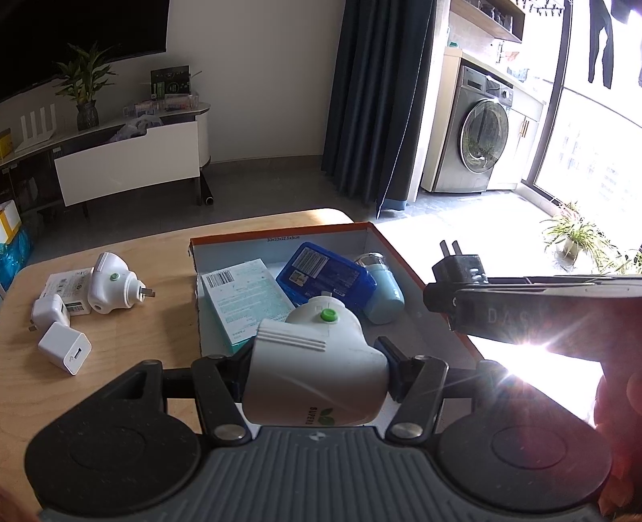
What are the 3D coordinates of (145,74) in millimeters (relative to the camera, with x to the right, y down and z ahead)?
(-823, -944, 1001)

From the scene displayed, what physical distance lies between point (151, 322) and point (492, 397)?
30.6 centimetres

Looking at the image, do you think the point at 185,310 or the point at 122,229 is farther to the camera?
the point at 122,229

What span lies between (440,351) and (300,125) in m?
1.577

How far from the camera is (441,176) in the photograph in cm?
158.2

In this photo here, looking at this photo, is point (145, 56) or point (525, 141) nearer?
point (145, 56)

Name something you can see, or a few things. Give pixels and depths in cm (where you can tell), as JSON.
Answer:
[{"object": "wooden table", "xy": [127, 348], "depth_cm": 24.6}, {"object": "small cube plug", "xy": [50, 312]}, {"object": "USB cube", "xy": [64, 348]}, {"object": "flat adapter", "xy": [64, 287], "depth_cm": 26.0}, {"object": "orange-rimmed box", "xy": [398, 260], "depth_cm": 32.9}]

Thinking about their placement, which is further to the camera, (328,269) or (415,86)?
(415,86)

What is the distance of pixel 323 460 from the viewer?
0.168 ft

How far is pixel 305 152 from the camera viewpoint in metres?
1.669

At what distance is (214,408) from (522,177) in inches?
109.36

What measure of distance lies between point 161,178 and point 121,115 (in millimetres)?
470

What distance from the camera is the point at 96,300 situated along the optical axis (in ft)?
0.818

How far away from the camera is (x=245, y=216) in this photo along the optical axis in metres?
1.213

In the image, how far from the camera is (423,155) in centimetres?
129.3

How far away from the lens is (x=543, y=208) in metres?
1.912

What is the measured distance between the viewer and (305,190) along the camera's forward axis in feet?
4.800

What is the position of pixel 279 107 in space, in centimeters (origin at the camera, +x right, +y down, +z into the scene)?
(-21.4, -89.9, 142.0)
